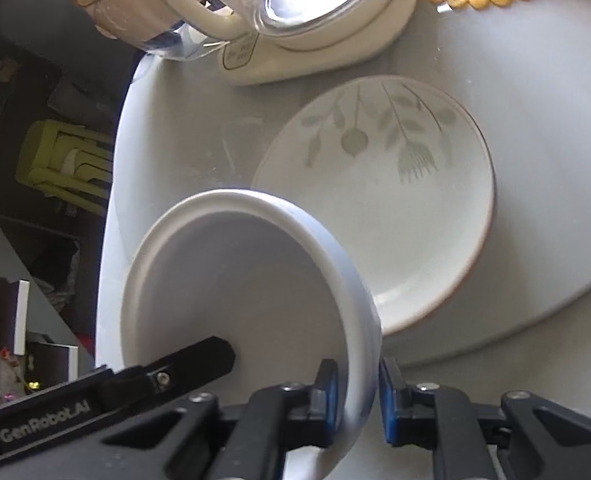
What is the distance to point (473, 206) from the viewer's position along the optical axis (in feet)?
0.749

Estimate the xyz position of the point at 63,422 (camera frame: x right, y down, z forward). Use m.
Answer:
(-0.091, 0.066, 0.130)

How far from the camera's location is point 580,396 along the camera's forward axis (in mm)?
214

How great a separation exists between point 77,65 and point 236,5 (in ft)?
4.839

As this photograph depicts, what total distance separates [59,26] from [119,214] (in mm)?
1187

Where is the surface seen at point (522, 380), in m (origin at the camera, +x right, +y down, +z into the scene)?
(0.152, 0.095, 0.240)

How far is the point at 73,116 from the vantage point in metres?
1.833

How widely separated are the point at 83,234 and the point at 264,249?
2164mm

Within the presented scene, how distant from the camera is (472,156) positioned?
9.29 inches

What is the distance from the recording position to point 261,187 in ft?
1.068

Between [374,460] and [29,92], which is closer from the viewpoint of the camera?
[374,460]

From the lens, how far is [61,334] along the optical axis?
155.6 centimetres

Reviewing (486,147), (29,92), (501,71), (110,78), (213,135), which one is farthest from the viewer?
(29,92)

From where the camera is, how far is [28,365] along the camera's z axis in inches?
59.42

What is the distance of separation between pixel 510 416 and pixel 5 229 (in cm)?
221.9

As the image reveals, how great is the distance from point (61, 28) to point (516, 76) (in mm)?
1572

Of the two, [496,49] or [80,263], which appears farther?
[80,263]

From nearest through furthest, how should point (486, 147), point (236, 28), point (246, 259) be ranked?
1. point (246, 259)
2. point (486, 147)
3. point (236, 28)

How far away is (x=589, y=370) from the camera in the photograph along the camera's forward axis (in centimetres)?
21.5

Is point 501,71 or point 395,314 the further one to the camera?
point 501,71

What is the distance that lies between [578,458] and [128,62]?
1.735 metres

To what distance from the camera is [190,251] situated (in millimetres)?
159

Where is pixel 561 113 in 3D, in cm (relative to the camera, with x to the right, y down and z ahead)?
(19.0, -9.8, 25.0)
